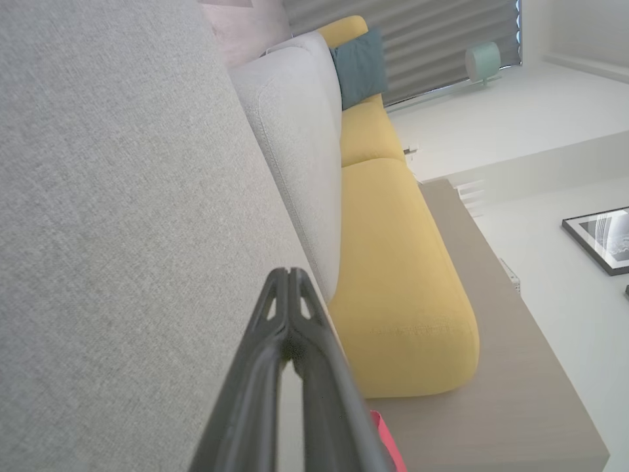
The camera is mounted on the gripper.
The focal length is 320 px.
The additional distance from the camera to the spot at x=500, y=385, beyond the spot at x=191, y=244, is sixty-seven centimetres.
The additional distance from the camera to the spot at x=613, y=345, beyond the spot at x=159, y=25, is ninety-two centimetres.
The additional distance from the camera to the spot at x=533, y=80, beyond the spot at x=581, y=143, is one hundred five centimetres.
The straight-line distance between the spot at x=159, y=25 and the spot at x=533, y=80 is three hundred fifty-one centimetres.
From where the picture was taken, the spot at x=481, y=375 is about ninety-three centimetres away.
